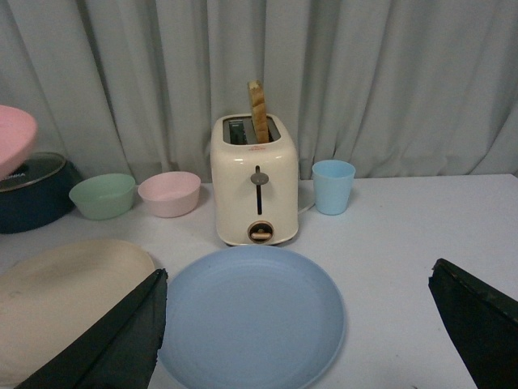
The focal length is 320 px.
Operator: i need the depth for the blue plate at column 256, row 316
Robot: About 39.4 centimetres.
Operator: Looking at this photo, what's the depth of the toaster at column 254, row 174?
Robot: About 43.3 centimetres.
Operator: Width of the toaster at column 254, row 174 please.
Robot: About 12.7 centimetres.
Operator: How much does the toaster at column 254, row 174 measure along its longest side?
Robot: About 18.5 centimetres.
